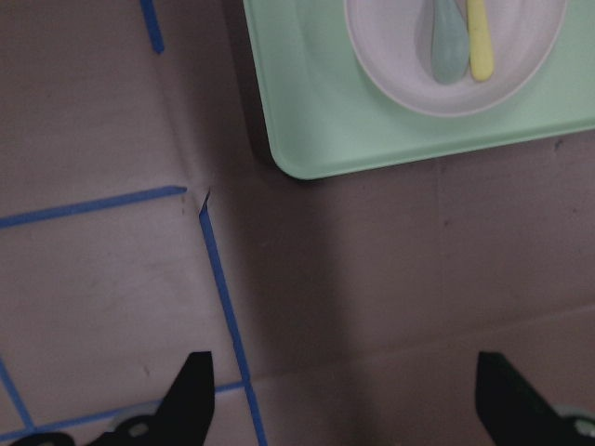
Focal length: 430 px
the surface at (x=273, y=95) range from camera	15.1 inches
Euclidean the surface at (x=113, y=195)–the surface at (x=273, y=95)	6.8 inches
the surface at (x=341, y=48) depth value	14.9 inches
the surface at (x=214, y=93) observed depth	15.0 inches
distance from the surface at (x=341, y=48) to the surface at (x=338, y=175)	4.5 inches
the surface at (x=338, y=175) depth value	16.5 inches
farther from camera (the surface at (x=440, y=235) vs the surface at (x=113, y=195))	the surface at (x=440, y=235)
the surface at (x=257, y=280) depth (from camera)	17.4 inches
